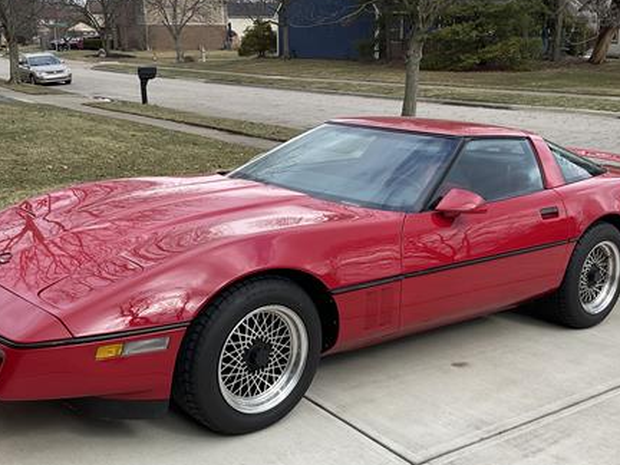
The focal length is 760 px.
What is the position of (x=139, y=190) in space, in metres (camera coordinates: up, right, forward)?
(0.23, -0.91, 4.11)

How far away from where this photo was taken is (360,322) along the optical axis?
3.53 metres

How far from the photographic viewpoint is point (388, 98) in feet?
80.6

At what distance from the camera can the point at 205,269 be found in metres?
3.02

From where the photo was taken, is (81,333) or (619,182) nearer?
(81,333)

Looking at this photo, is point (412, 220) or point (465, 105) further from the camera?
point (465, 105)

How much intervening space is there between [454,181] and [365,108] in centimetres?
1749

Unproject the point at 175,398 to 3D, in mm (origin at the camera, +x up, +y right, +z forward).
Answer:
(-672, -544, 3100)

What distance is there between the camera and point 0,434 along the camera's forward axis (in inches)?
123

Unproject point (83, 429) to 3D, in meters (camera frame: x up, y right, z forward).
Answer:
(-0.82, -0.94, 3.19)

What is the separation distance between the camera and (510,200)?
13.7 ft

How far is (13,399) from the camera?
2749mm

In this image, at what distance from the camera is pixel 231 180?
4.33 m

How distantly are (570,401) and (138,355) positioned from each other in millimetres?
2084

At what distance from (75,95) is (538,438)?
24.5 metres

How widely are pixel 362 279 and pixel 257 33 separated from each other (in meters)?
51.7

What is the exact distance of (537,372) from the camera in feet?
13.1

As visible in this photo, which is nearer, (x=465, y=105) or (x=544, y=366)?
(x=544, y=366)

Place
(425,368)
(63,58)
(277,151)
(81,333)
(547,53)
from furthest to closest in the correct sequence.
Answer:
(63,58)
(547,53)
(277,151)
(425,368)
(81,333)

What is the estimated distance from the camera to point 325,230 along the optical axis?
3422mm

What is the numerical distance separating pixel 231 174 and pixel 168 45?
7669 centimetres

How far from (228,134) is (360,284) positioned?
36.0 ft

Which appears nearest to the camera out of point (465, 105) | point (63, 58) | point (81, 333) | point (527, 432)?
point (81, 333)
